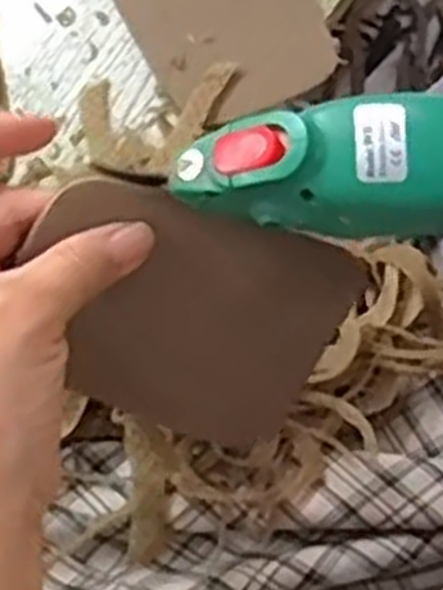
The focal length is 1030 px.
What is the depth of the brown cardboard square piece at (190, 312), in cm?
36.2
